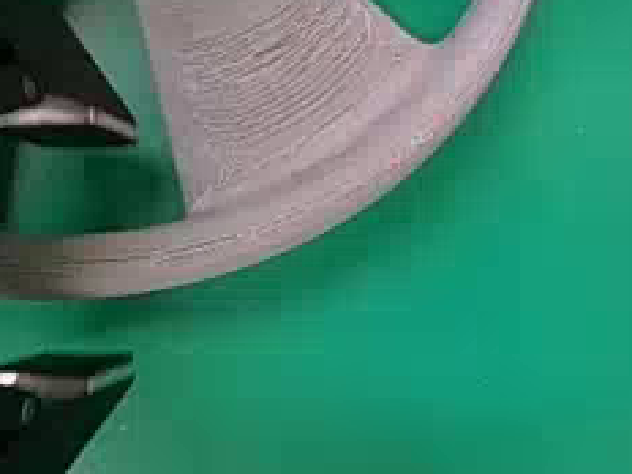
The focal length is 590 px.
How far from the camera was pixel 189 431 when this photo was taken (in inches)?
9.58

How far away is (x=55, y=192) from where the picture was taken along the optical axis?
0.804ft

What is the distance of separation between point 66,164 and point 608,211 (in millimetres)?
240

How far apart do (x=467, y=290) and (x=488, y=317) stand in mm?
17

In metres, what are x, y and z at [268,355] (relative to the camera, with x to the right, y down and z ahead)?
(-0.019, 0.049, 0.248)

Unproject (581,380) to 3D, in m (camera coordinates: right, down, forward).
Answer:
(0.126, 0.068, 0.266)

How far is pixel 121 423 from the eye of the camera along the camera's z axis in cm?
24.1

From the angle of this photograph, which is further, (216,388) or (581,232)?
(581,232)

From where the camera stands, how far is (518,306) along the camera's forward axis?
26.2cm

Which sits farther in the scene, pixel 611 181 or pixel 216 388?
pixel 611 181

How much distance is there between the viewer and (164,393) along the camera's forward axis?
0.243 meters

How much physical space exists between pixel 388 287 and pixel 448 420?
67mm

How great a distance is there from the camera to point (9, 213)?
24.3cm

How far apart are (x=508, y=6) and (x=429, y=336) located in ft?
0.475

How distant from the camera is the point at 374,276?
253 mm

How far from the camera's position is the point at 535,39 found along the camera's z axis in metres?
0.263

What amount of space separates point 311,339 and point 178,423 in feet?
0.207

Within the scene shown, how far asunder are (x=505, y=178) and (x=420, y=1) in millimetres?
86

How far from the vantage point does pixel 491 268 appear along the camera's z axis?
0.853 ft

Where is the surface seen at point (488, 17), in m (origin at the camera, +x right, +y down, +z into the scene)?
(0.072, -0.092, 0.241)
